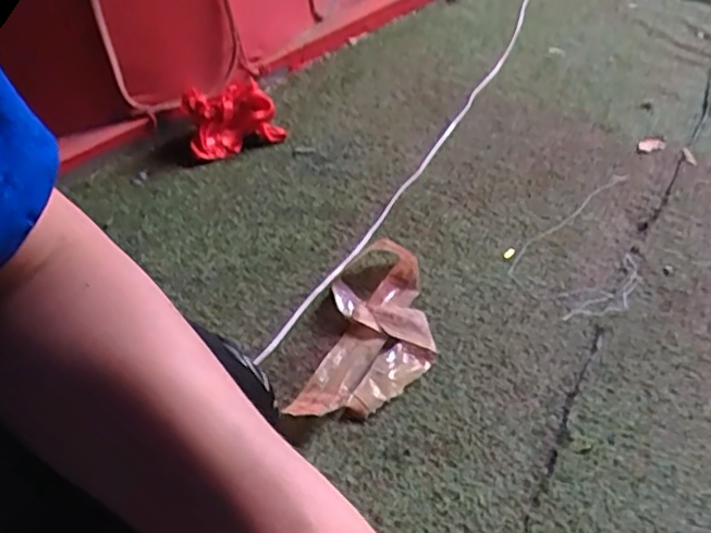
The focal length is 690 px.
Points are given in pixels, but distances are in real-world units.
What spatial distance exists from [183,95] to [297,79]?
0.331m

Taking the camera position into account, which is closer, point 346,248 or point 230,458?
point 230,458

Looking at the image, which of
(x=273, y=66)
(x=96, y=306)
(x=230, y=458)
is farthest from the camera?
(x=273, y=66)

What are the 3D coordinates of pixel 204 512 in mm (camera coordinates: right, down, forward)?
(-48, 79, 220)

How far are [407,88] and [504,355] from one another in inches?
32.87

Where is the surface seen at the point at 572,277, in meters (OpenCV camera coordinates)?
(0.333, 0.018, 1.062)

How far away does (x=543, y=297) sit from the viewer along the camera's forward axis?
3.397 ft

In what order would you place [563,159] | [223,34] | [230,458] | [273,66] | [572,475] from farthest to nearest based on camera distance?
[273,66] → [223,34] → [563,159] → [572,475] → [230,458]

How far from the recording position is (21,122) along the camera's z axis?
11.11 inches

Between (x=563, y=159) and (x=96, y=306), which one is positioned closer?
(x=96, y=306)

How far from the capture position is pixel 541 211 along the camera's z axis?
1.182 m

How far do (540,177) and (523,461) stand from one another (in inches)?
24.22

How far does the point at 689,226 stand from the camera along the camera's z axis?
1127 mm

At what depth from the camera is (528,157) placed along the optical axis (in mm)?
1336

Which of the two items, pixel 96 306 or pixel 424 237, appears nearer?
pixel 96 306

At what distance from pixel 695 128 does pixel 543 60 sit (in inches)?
16.55

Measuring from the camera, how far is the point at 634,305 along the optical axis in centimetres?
100.3

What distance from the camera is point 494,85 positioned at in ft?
5.087

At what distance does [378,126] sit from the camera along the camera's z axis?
1.441 metres

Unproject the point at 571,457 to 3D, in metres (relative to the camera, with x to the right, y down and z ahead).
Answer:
(0.254, 0.225, 0.815)

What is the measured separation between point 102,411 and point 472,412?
2.220 feet

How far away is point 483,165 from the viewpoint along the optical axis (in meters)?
1.322

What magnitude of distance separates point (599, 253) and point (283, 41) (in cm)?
94.3
